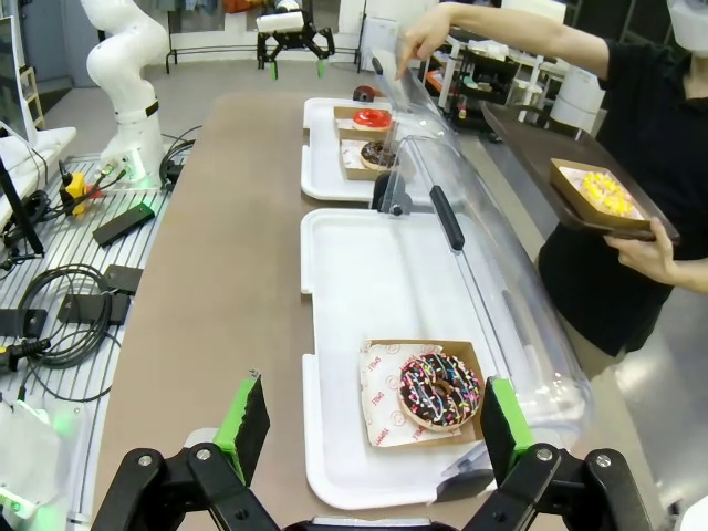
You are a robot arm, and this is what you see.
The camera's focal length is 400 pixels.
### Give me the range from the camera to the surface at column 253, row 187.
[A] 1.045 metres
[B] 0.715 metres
B

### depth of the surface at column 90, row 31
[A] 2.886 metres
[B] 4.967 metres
A

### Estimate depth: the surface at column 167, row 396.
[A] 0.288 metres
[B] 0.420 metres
B

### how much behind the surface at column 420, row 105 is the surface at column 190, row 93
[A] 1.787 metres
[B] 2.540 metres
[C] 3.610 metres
B

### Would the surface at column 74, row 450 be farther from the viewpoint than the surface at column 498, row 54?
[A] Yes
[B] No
B

